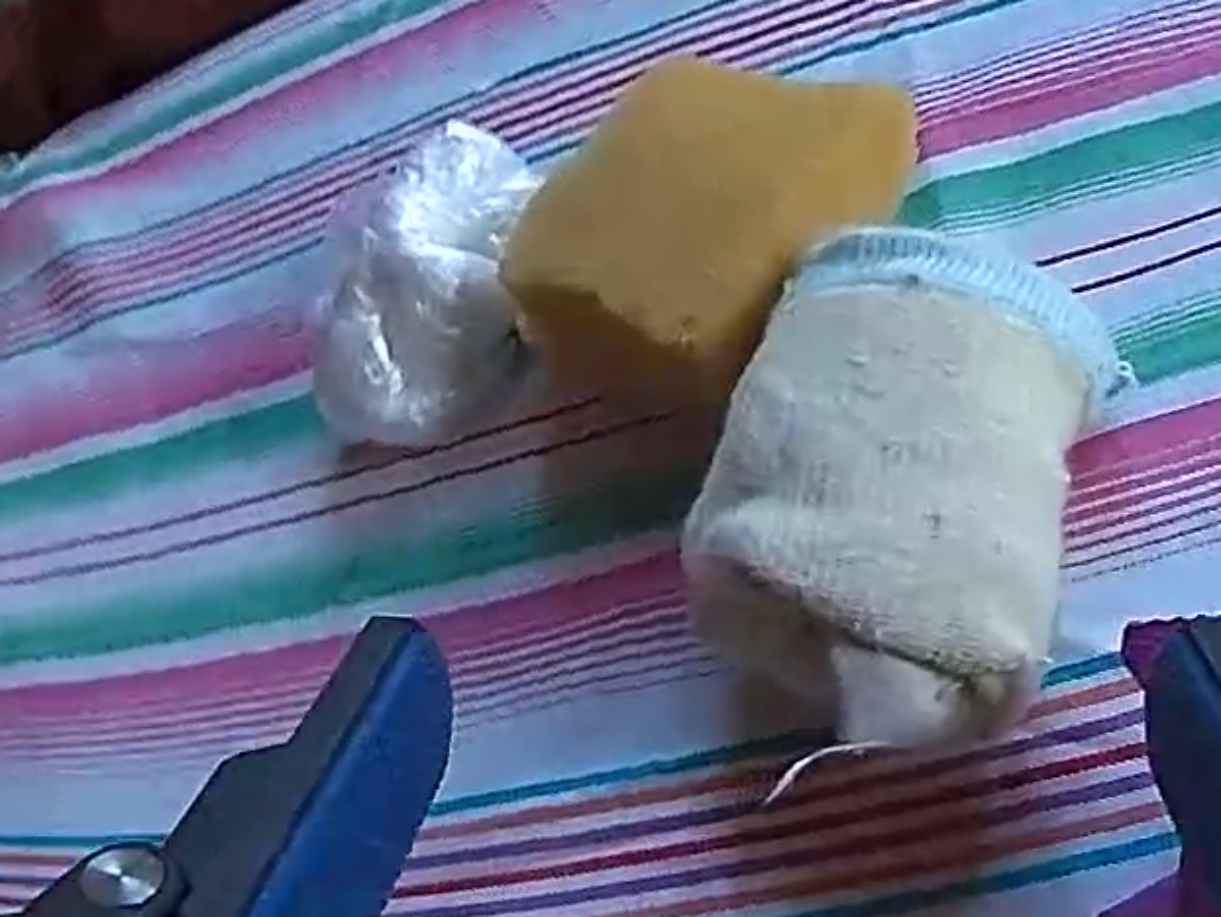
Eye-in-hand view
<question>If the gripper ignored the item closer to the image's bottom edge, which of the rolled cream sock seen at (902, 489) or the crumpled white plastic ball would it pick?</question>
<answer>The crumpled white plastic ball.</answer>
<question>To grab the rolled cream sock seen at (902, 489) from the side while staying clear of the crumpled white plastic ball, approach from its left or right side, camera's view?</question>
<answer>Right.</answer>
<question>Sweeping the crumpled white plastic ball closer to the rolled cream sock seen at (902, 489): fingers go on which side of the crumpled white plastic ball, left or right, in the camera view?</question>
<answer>Left.</answer>
